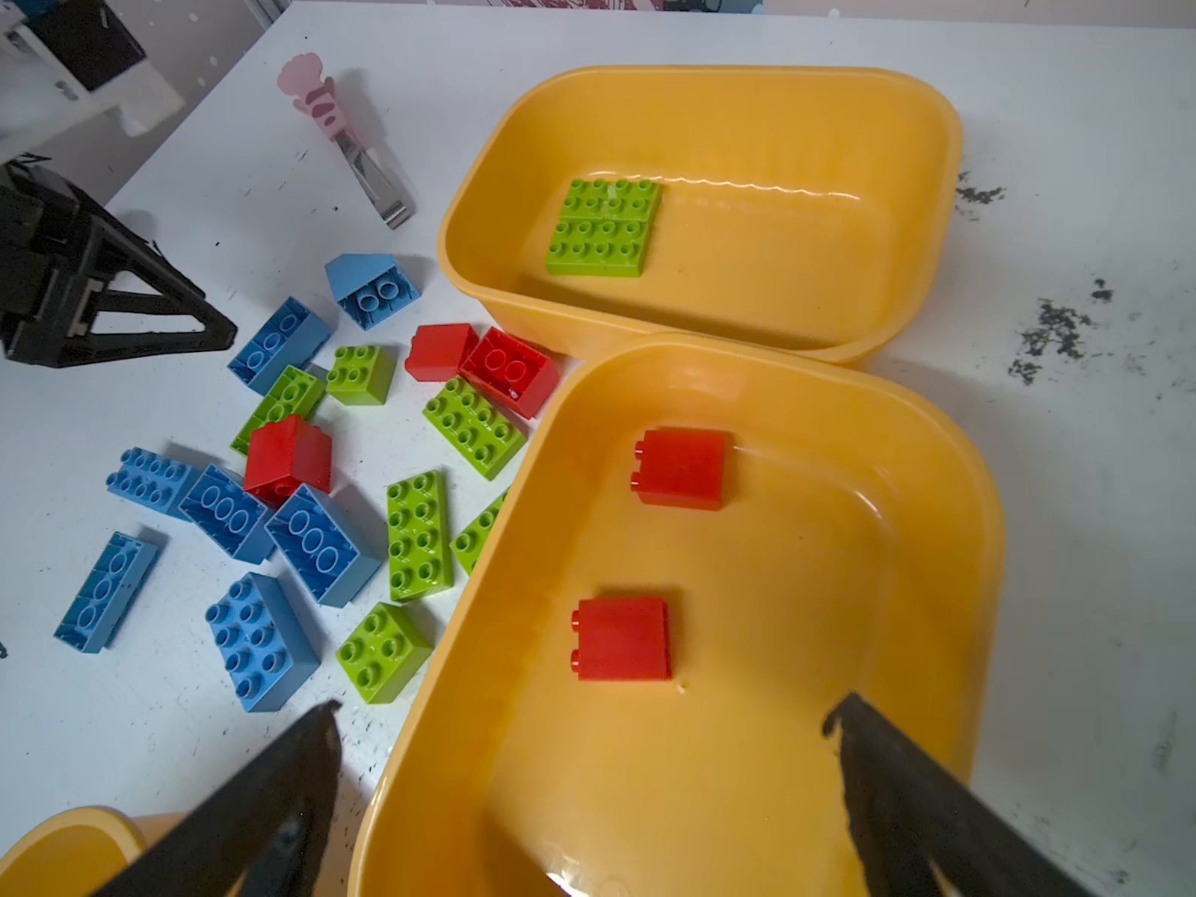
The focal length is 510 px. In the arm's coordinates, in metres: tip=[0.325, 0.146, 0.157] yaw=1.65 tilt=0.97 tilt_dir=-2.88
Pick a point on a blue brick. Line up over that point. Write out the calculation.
Blue brick: pixel (261, 643)
Going straight down, the gripper lands at: (672, 722)
Gap right in the image ≈ -0.205 m
Gap up in the image ≈ 0.034 m
Image right, in the arm's axes = (cos(yaw), sin(yaw)) = (cos(1.65), sin(1.65)) = (-0.079, 0.997)
Image up, in the arm's axes = (-sin(yaw), cos(yaw)) = (-0.997, -0.079)
Move = gap right × image right + gap up × image up = -0.205 × (-0.079, 0.997) + 0.034 × (-0.997, -0.079) = (-0.018, -0.207) m
New position = tip + move = (0.325, 0.146) + (-0.018, -0.207) = (0.307, -0.061) m
Length of the move = √((-0.018)² + (-0.207)²) = 0.208 m
Lined up before the move (within 0.02 m)? 0.208 ≥ 0.02, so no
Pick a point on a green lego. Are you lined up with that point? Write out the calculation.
Green lego: pixel (386, 649)
Going straight down, the gripper lands at: (672, 722)
Gap right in the image ≈ -0.133 m
Gap up in the image ≈ 0.030 m
Image right, in the arm's axes = (cos(yaw), sin(yaw)) = (cos(1.65), sin(1.65)) = (-0.079, 0.997)
Image up, in the arm's axes = (-sin(yaw), cos(yaw)) = (-0.997, -0.079)
Move = gap right × image right + gap up × image up = -0.133 × (-0.079, 0.997) + 0.030 × (-0.997, -0.079) = (-0.019, -0.135) m
New position = tip + move = (0.325, 0.146) + (-0.019, -0.135) = (0.306, 0.011) m
Length of the move = √((-0.019)² + (-0.135)²) = 0.136 m
Lined up (within 0.02 m)? 0.136 ≥ 0.02, so no
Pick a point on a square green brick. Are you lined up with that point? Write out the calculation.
Square green brick: pixel (356, 384)
Going straight down, the gripper lands at: (672, 722)
Gap right in the image ≈ -0.182 m
Gap up in the image ≈ 0.177 m
Image right, in the arm's axes = (cos(yaw), sin(yaw)) = (cos(1.65), sin(1.65)) = (-0.079, 0.997)
Image up, in the arm's axes = (-sin(yaw), cos(yaw)) = (-0.997, -0.079)
Move = gap right × image right + gap up × image up = -0.182 × (-0.079, 0.997) + 0.177 × (-0.997, -0.079) = (-0.162, -0.195) m
New position = tip + move = (0.325, 0.146) + (-0.162, -0.195) = (0.163, -0.049) m
Length of the move = √((-0.162)² + (-0.195)²) = 0.254 m
Lined up (within 0.02 m)? 0.254 ≥ 0.02, so no
